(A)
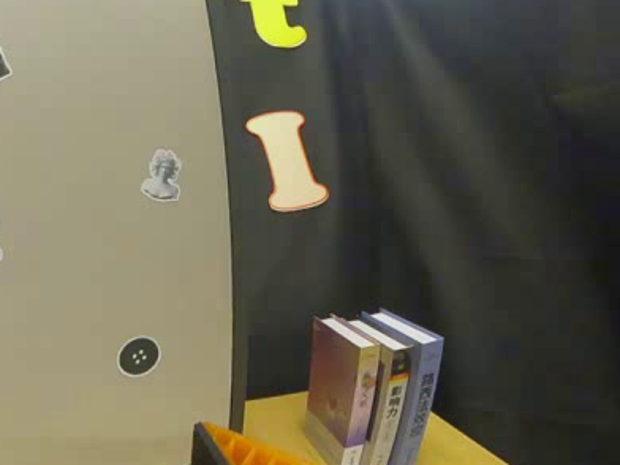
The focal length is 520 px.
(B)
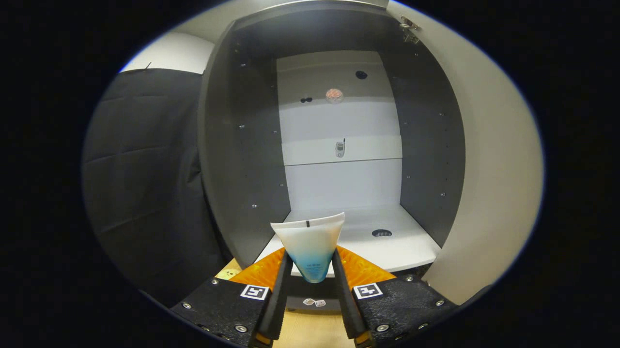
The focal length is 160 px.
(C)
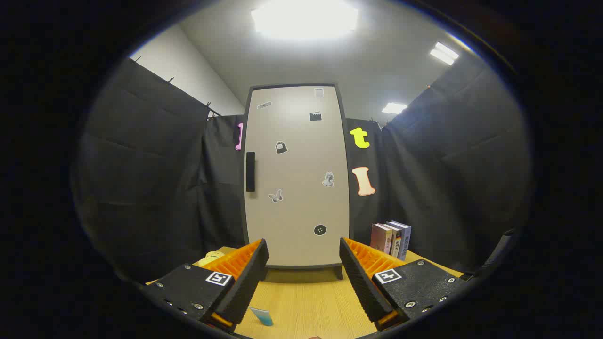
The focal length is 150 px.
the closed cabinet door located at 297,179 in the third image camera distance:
0.49m
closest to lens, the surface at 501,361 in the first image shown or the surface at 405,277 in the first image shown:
The surface at 501,361 in the first image shown
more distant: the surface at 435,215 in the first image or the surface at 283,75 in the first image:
The surface at 283,75 in the first image
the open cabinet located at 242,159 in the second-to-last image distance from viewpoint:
0.25m
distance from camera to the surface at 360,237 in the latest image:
1.13m
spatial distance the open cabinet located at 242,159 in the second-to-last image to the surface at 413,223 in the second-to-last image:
0.41m
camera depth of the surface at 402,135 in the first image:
1.42m
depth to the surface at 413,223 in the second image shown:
0.32m
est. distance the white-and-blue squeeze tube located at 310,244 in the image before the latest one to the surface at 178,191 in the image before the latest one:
0.90m
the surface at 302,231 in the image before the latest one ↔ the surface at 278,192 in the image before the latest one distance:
0.32m
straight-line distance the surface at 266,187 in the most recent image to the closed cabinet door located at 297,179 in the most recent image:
0.10m
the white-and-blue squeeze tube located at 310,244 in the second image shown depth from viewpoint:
0.10m
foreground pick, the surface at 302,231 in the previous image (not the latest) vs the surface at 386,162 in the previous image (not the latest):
The surface at 302,231 in the previous image (not the latest)
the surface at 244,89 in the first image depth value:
1.45m
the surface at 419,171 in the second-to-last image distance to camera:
0.31m
